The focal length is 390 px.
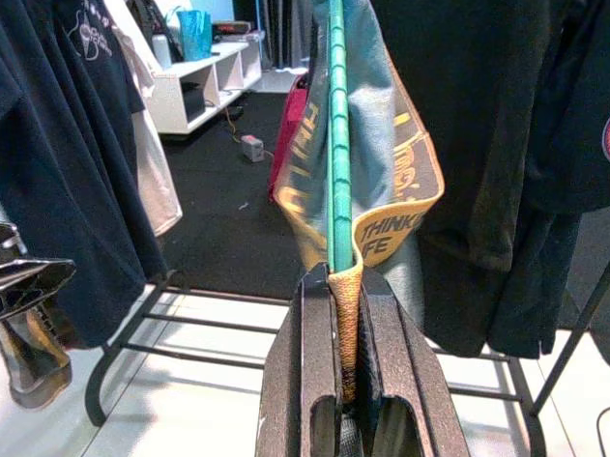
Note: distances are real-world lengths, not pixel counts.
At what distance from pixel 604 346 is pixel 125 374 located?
130.8 cm

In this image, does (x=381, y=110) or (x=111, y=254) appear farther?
(x=111, y=254)

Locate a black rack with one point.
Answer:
(114, 347)

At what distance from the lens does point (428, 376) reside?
2.74 inches

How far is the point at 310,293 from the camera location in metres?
0.083

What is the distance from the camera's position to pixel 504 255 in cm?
41.8

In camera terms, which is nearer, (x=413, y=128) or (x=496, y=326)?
(x=413, y=128)

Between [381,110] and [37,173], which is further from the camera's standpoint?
[37,173]

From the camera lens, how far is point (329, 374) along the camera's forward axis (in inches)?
2.69

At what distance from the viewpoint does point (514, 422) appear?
89.8 centimetres

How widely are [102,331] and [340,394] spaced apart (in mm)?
715

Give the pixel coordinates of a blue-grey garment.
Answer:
(398,180)

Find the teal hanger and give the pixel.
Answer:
(334,141)

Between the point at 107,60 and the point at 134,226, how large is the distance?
1.016ft

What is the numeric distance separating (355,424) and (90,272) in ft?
2.080

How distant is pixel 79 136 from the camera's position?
591 millimetres

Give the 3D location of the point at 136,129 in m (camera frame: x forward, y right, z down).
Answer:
(0.818, -0.355, -0.209)

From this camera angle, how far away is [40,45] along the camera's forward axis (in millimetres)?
543

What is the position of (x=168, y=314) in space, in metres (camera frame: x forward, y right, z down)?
(1.246, -0.434, 0.272)

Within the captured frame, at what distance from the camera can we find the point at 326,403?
6.6cm
